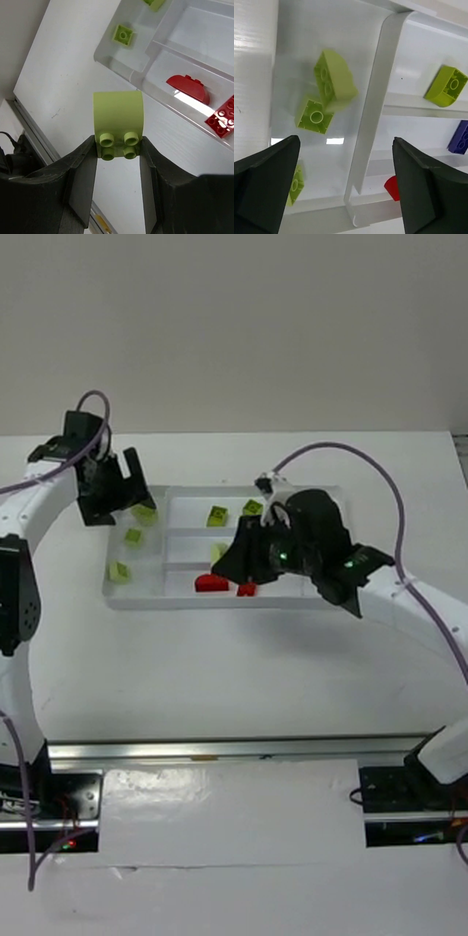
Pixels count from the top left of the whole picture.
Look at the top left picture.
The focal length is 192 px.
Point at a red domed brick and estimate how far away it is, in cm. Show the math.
Location: (187, 88)
Edges: (172, 76), (209, 96)
Apparent size = √((209 − 172)² + (96 − 76)²) = 42 px
Actual size ≈ 5.9 cm
Distance = focal length × actual size ÷ apparent size = 192 × 5.9 ÷ 42 = 27.0 cm
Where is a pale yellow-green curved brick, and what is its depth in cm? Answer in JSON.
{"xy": [118, 117], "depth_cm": 12.0}
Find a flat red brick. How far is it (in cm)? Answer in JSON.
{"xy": [233, 118], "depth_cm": 24.0}
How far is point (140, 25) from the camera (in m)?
0.371
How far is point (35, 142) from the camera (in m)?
0.526
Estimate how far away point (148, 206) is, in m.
0.084
